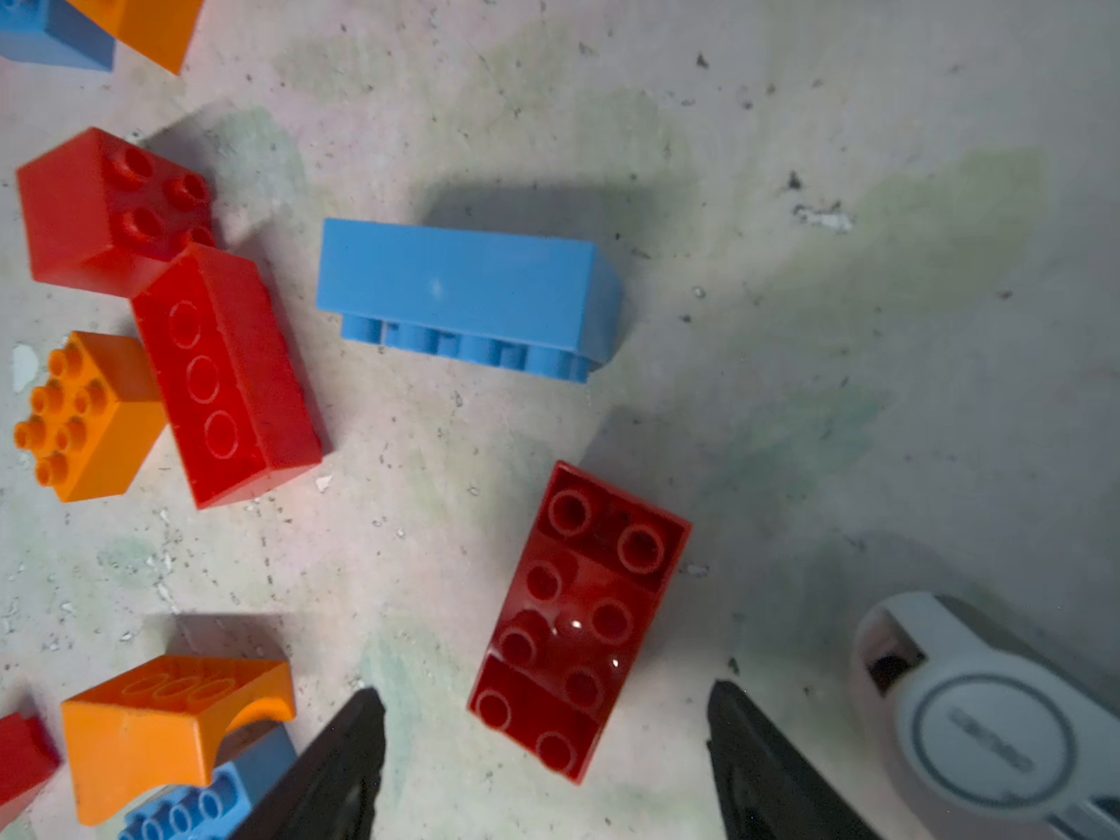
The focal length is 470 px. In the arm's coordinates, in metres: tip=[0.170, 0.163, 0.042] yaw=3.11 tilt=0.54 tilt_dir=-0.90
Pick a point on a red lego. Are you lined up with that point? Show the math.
Red lego: pixel (575, 625)
Where the gripper would land: (559, 669)
Offset right in the picture ≈ 0.004 m
Offset up in the picture ≈ 0.010 m
Picture right, in the arm's axes = (cos(yaw), sin(yaw)) = (cos(3.11), sin(3.11)) = (-1.000, 0.032)
Picture up, in the arm's axes = (-sin(yaw), cos(yaw)) = (-0.032, -1.000)
Move = offset right * picture right + offset up * picture up = 0.004 * (-1.000, 0.032) + 0.010 * (-0.032, -1.000) = (-0.004, -0.010) m
Goal = tip + move = (0.170, 0.163) + (-0.004, -0.010) = (0.166, 0.153) m
Distance to move = sqrt((-0.004)^2 + (-0.010)^2) = 0.011 m
Lined up (within 0.02 m)? 0.011 < 0.02, so yes
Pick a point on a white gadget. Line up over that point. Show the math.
White gadget: pixel (990, 726)
Where the gripper would land: (559, 669)
Offset right in the picture ≈ 0.075 m
Offset up in the picture ≈ 0.008 m, ignoring height (the point only appears below the landing spot because of the viewpoint)
Picture right, in the arm's axes = (cos(yaw), sin(yaw)) = (cos(3.11), sin(3.11)) = (-1.000, 0.032)
Picture up, in the arm's axes = (-sin(yaw), cos(yaw)) = (-0.032, -1.000)
Move = offset right * picture right + offset up * picture up = 0.075 * (-1.000, 0.032) + 0.008 * (-0.032, -1.000) = (-0.075, -0.006) m
Goal = tip + move = (0.170, 0.163) + (-0.075, -0.006) = (0.095, 0.157) m
Distance to move = sqrt((-0.075)^2 + (-0.006)^2) = 0.075 m
Lined up already (within 0.02 m)? 0.075 >= 0.02, so no
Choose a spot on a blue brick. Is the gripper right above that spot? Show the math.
Blue brick: pixel (467, 298)
Where the gripper would land: (559, 669)
Offset right in the picture ≈ -0.015 m
Offset up in the picture ≈ 0.077 m
Picture right, in the arm's axes = (cos(yaw), sin(yaw)) = (cos(3.11), sin(3.11)) = (-1.000, 0.032)
Picture up, in the arm's axes = (-sin(yaw), cos(yaw)) = (-0.032, -1.000)
Move = offset right * picture right + offset up * picture up = -0.015 * (-1.000, 0.032) + 0.077 * (-0.032, -1.000) = (0.013, -0.077) m
Goal = tip + move = (0.170, 0.163) + (0.013, -0.077) = (0.183, 0.086) m
Distance to move = sqrt(0.013^2 + (-0.077)^2) = 0.078 m
Lined up (within 0.02 m)? 0.078 >= 0.02, so no
